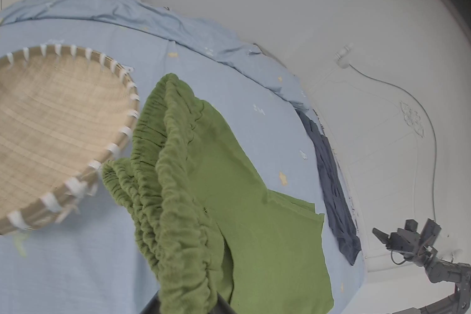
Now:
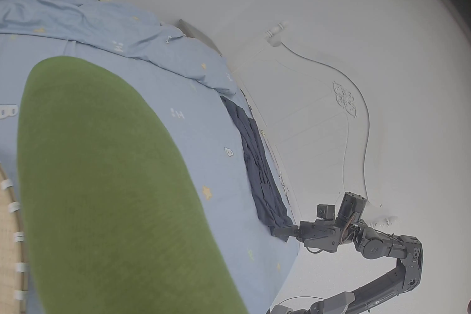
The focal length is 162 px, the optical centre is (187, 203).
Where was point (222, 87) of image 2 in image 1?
[296, 100]
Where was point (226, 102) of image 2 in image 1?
[300, 114]
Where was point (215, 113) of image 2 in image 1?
[291, 120]
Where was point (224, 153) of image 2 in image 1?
[299, 154]
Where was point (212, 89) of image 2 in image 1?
[287, 101]
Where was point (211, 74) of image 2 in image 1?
[286, 87]
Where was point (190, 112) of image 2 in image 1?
[269, 112]
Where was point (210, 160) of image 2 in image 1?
[287, 154]
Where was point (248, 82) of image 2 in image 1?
[320, 103]
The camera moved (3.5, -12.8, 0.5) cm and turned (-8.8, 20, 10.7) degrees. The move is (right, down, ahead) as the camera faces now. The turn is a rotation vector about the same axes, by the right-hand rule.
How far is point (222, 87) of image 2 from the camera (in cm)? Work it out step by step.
Same point in image 1: (296, 100)
Lens distortion: too large to triangulate
Depth by eye ≈ 66.3 cm
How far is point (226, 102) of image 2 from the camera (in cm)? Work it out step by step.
Same point in image 1: (300, 114)
Lens distortion: too large to triangulate
Depth by eye ≈ 67.3 cm
